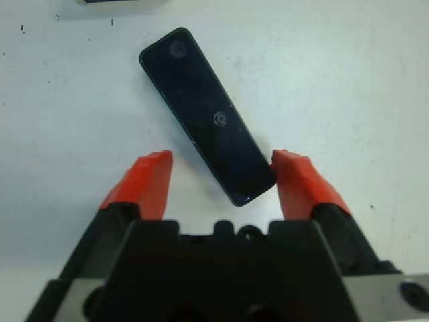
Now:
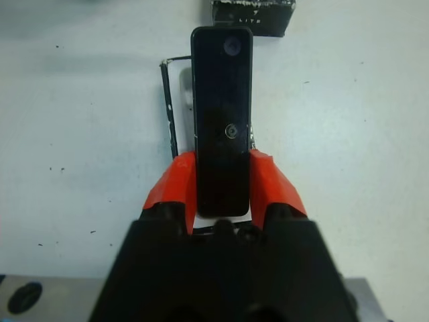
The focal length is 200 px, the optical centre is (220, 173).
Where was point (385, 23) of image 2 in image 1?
out of view
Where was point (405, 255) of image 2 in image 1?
[349, 74]
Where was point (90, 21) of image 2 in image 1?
out of view
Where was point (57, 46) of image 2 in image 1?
out of view
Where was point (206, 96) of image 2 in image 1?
moved
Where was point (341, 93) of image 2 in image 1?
out of view
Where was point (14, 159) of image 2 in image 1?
out of view
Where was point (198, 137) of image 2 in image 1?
moved
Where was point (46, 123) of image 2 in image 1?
out of view
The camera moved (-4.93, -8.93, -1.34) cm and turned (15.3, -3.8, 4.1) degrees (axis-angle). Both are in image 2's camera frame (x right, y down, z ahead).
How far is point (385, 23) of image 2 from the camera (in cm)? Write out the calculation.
In image 1: out of view, so can't triangulate
Depth ≈ 15.6 cm
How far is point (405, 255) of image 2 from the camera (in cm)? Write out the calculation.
In image 1: (349, 74)
Lens distortion: small
With the camera's turn undone = (349, 74) rotated by (-15.3, 3.8, -4.1) degrees = (350, 123)
Parallax in y = 123 − 255 = -132 px
Pixels from centre = 123 − 173 = -50 px
Depth = (focal length × move down − pixels from centre × move ahead) / parallax = (200 × (-8.93) − (-50) × (-1.34)) / (-132) = (-1786 − 67) / (-132) = -1853 / (-132) = 14.0 cm
